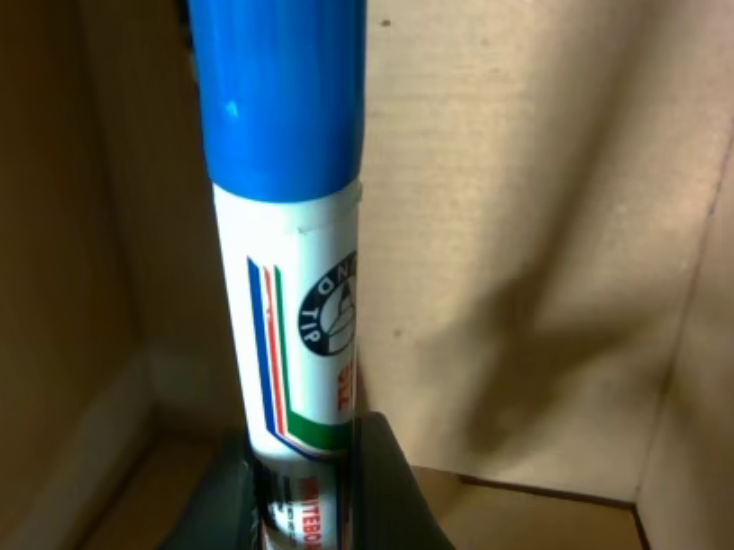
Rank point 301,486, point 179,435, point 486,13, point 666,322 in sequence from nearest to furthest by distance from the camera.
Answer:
point 301,486
point 486,13
point 666,322
point 179,435

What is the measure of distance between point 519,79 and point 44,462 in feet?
0.42

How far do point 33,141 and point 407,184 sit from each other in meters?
0.08

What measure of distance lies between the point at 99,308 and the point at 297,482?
89 mm

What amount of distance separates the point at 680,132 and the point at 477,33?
0.138ft

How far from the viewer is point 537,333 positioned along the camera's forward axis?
139 mm

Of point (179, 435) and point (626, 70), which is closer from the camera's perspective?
point (626, 70)

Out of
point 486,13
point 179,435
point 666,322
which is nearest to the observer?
point 486,13

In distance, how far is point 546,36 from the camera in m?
0.11

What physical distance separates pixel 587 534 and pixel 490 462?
0.087 ft

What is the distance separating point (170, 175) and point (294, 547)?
10.1 centimetres

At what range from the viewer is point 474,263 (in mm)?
134

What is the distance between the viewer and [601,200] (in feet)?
0.40

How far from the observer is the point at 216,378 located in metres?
0.16

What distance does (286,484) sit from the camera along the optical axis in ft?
0.23

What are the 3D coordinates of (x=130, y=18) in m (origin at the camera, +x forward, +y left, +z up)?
(0.119, 0.051, 0.056)

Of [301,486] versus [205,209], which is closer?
[301,486]

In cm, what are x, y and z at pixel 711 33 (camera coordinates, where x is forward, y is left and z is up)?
(10.6, -5.9, 4.2)

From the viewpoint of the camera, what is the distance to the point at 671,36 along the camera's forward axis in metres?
0.11

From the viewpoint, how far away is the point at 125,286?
0.490 ft

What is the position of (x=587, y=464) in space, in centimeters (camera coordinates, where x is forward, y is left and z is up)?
(15.5, -5.4, -4.7)

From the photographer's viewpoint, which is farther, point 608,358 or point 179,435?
point 179,435

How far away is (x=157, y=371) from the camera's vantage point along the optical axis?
0.538ft
